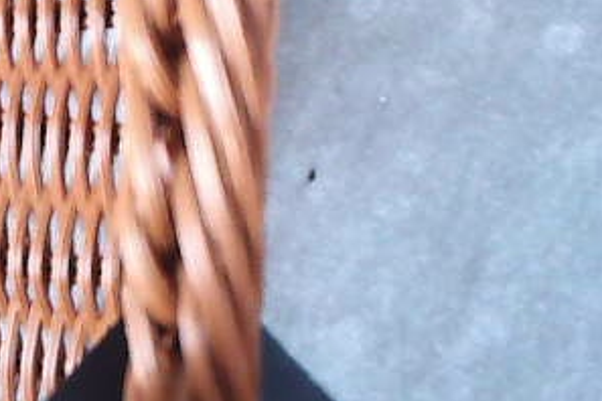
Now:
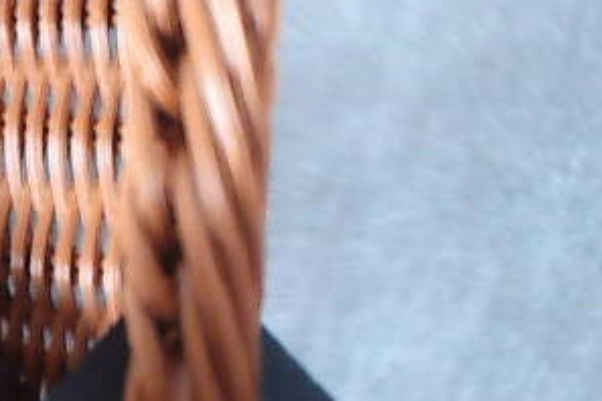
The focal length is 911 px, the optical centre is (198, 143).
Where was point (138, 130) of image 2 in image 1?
moved
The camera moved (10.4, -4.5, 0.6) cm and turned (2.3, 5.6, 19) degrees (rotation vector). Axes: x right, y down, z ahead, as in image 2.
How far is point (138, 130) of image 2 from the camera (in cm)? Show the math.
In image 1: it moved, so can't triangulate
Depth ≈ 9.0 cm
